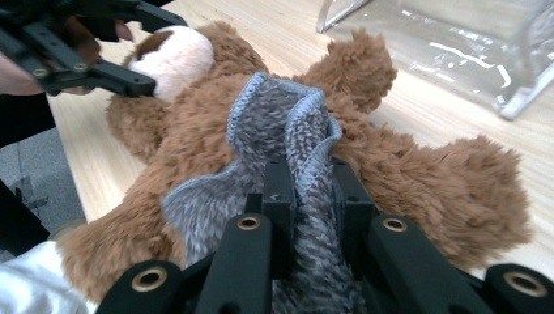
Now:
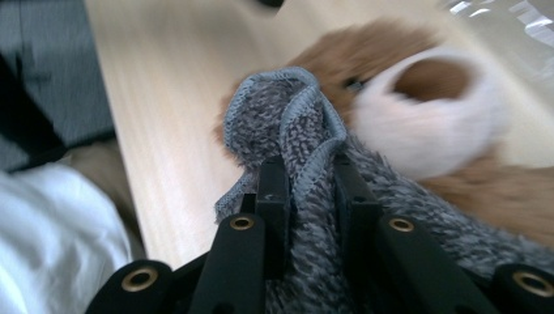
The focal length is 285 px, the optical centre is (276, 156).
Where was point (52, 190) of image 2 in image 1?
[33, 263]
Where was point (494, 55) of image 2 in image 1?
hidden
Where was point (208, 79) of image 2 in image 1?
hidden
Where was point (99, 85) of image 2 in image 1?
hidden
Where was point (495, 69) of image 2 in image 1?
hidden
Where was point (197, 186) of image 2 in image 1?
hidden
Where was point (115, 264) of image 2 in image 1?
[87, 307]
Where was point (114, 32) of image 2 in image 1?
[72, 121]
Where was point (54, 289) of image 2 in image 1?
out of view
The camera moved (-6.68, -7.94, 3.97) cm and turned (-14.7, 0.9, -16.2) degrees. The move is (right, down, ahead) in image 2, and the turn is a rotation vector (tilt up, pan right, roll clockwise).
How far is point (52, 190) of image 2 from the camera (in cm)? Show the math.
Match in image 1: (33, 263)
Lens distortion: small
Corrected for the turn = (33, 263) rotated by (14.7, -0.9, 16.2) degrees = (23, 117)
Parallax in y = 117 - 190 = -73 px
Pixels from centre = 117 - 156 = -39 px
Depth = (focal length × move down - pixels from centre × move ahead) / parallax = (285 × (-7.94) - (-39) × 3.97) / (-73) = (-2262.9 - (-154.83)) / (-73) = -2108.07 / (-73) = 28.9 cm
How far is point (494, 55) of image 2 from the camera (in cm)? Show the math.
Match in image 1: hidden, so can't triangulate
Depth ≈ 26.3 cm
